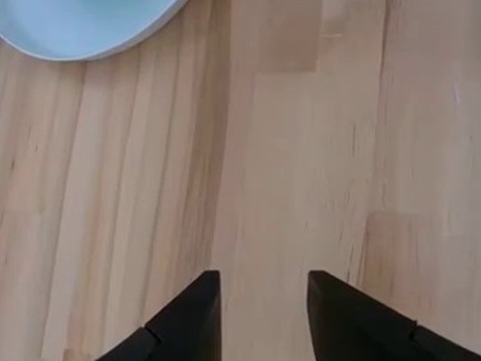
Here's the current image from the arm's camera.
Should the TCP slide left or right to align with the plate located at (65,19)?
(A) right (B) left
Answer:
(B)
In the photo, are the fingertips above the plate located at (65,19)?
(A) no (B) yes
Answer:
(A)
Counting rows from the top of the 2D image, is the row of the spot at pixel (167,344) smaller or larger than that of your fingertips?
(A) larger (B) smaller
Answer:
(A)
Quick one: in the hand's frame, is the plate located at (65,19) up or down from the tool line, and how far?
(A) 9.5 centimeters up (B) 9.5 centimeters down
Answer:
(A)
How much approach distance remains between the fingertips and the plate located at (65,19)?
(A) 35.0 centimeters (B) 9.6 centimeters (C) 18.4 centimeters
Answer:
(A)
